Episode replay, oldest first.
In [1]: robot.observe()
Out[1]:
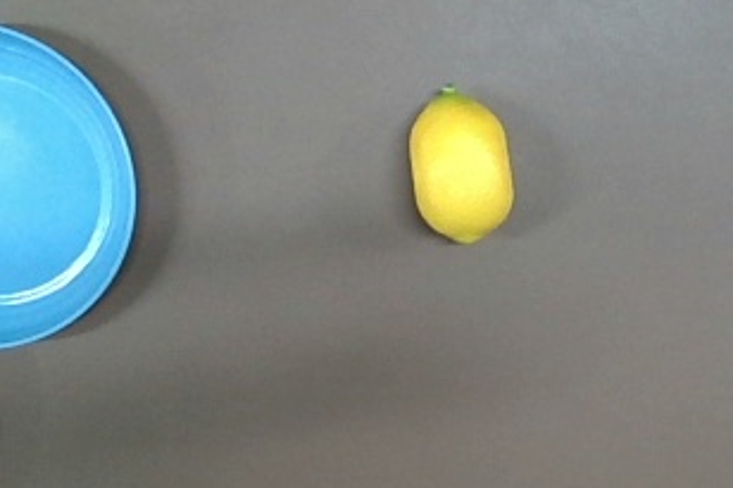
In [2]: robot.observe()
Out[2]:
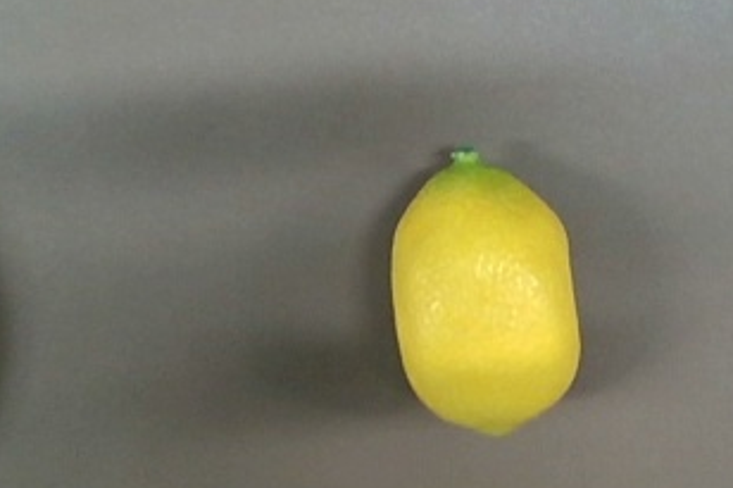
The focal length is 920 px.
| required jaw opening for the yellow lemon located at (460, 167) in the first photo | 0.06 metres |
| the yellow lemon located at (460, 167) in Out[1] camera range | 0.52 metres |
